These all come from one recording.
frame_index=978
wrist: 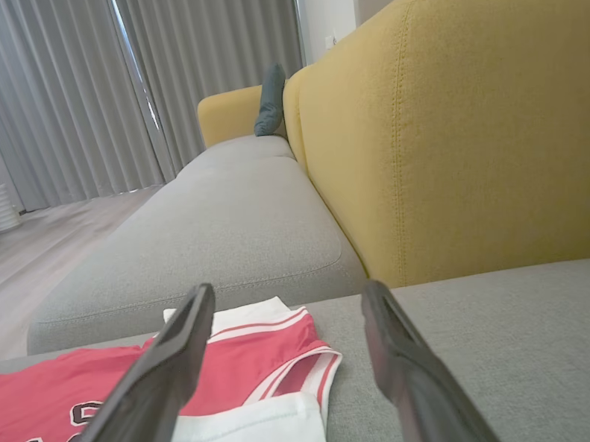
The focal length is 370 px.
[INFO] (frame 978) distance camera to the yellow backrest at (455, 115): 17.2 inches
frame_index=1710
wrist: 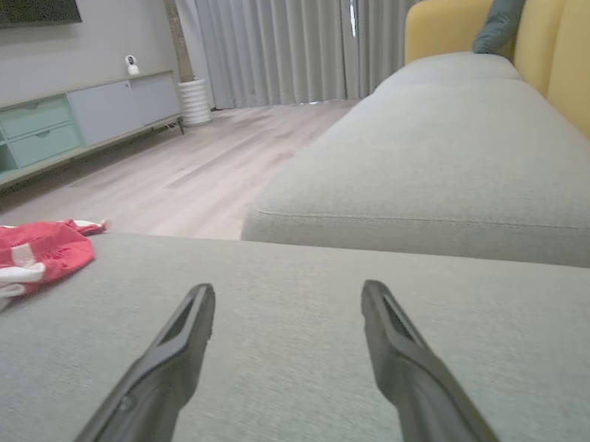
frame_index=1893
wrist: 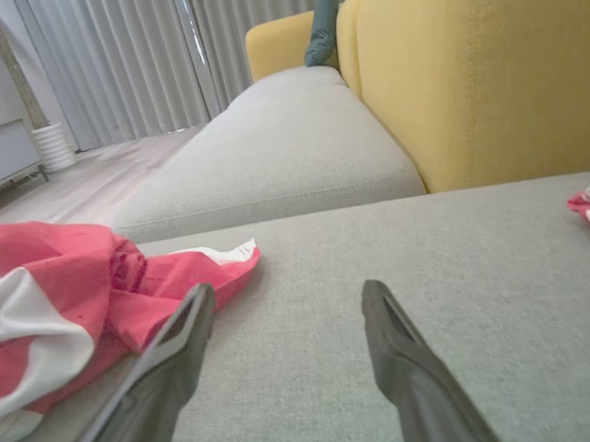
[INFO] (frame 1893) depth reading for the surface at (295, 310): 9.5 inches
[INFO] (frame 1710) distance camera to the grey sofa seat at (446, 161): 22.7 inches
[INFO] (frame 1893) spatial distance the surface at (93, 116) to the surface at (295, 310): 169.2 inches
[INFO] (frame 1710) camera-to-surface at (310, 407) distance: 7.3 inches
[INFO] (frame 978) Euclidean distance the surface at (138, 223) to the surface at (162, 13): 125.4 inches
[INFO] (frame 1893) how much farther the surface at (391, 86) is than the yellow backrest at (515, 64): 15.6 inches
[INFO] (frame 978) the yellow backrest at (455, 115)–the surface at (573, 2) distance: 6.6 inches
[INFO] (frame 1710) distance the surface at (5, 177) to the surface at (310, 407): 92.4 inches
